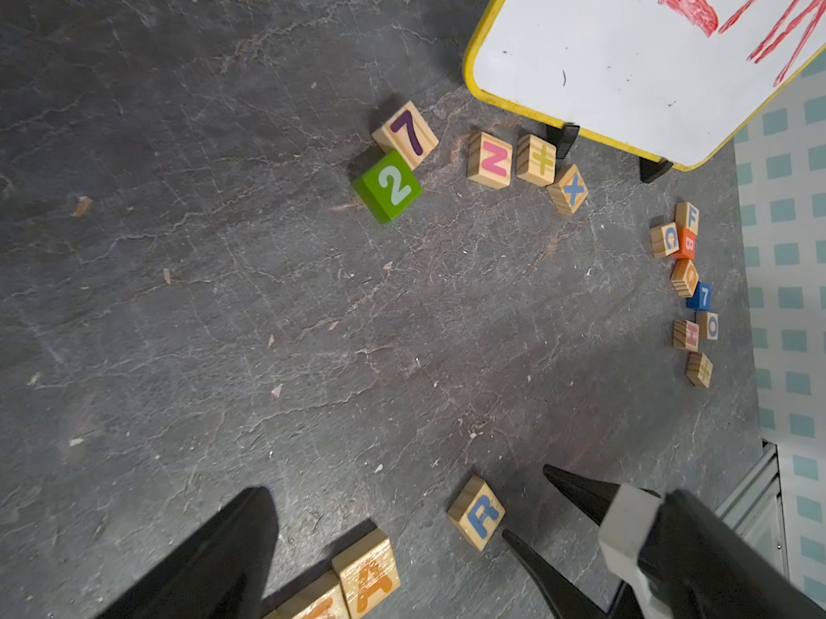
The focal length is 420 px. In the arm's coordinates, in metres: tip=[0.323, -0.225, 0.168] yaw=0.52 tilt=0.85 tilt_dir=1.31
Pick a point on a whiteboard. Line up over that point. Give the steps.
Whiteboard: at (717, 0)
Going straight down, the gripper lands at: (279, 406)
Offset right in the image ≈ 0.251 m
Offset up in the image ≈ 0.251 m
Image right, in the arm's axes = (cos(yaw), sin(yaw)) = (cos(0.52), sin(0.52)) = (0.868, 0.497)
Image up, in the arm's axes = (-sin(yaw), cos(yaw)) = (-0.497, 0.868)
Move = offset right × image right + offset up × image up = 0.251 × (0.868, 0.497) + 0.251 × (-0.497, 0.868) = (0.093, 0.343) m
Goal = tip + move = (0.323, -0.225) + (0.093, 0.343) = (0.416, 0.118) m
Distance to move = √(0.093² + 0.343²) = 0.355 m
Already lined up (within 0.02 m)? 0.355 ≥ 0.02, so no
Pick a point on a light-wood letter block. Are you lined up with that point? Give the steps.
Light-wood letter block: at (478, 512)
Going straight down, the gripper lands at: (279, 406)
Offset right in the image ≈ 0.124 m
Offset up in the image ≈ -0.078 m
Image right, in the arm's axes = (cos(yaw), sin(yaw)) = (cos(0.52), sin(0.52)) = (0.868, 0.497)
Image up, in the arm's axes = (-sin(yaw), cos(yaw)) = (-0.497, 0.868)
Move = offset right × image right + offset up × image up = 0.124 × (0.868, 0.497) + (-0.078) × (-0.497, 0.868) = (0.146, -0.006) m
Goal = tip + move = (0.323, -0.225) + (0.146, -0.006) = (0.469, -0.231) m
Distance to move = √(0.146² + (-0.006)²) = 0.146 m
Lined up (within 0.02 m)? 0.146 ≥ 0.02, so no
